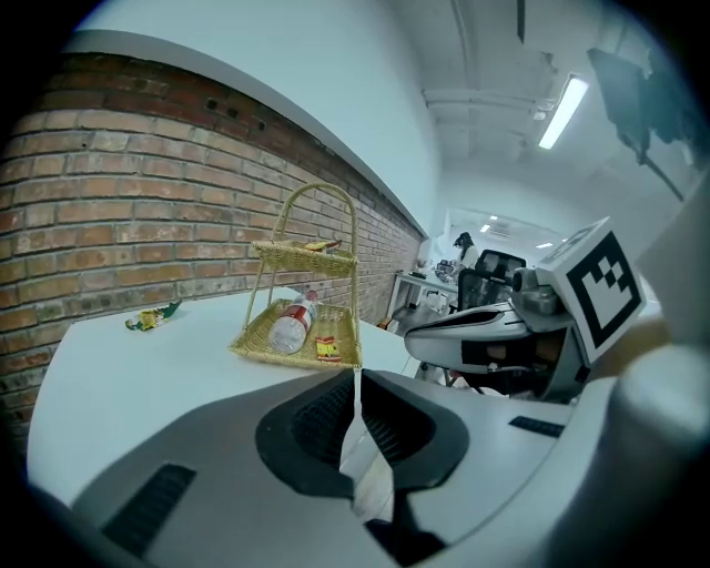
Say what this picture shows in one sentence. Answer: A robot gripper is in front of a white table holding a two-tier wicker basket with a plastic bottle and small packaged items, beside a brick wall.
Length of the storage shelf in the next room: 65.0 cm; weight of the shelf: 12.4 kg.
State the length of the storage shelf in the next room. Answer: The storage shelf in the next room is 65.0 cm long.
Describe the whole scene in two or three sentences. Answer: A two-tier woven basket stands on a white table next to a brick wall, with a clear bottle and a small packet on its lower tier and something small on its upper tier. A green and yellow packet lies on the table to the left. On the right are another robot gripper with a black-and-white marker and, farther back, an office area with a black chair and ceiling lights.
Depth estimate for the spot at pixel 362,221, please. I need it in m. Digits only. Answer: 1.121
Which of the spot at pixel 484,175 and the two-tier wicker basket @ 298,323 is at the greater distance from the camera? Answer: spot at pixel 484,175
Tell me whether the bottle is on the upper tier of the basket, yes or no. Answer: No, the bottle is on the lower tier.
